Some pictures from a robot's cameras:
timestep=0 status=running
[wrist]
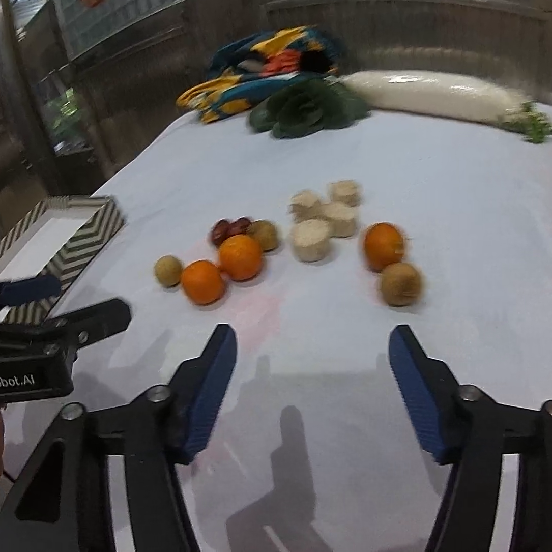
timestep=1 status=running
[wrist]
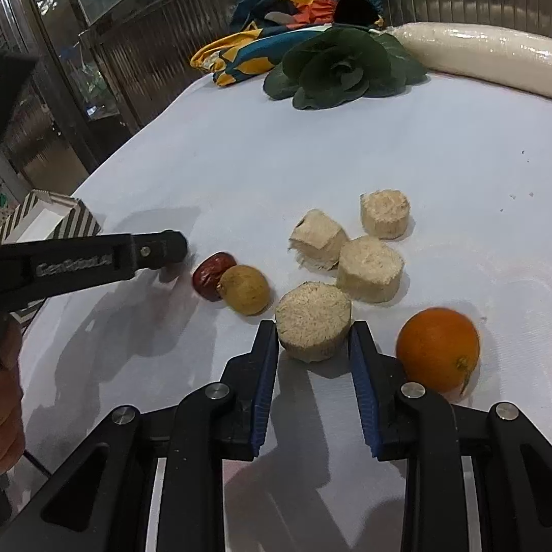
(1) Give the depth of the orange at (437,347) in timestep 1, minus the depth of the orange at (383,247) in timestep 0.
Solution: -105 millimetres
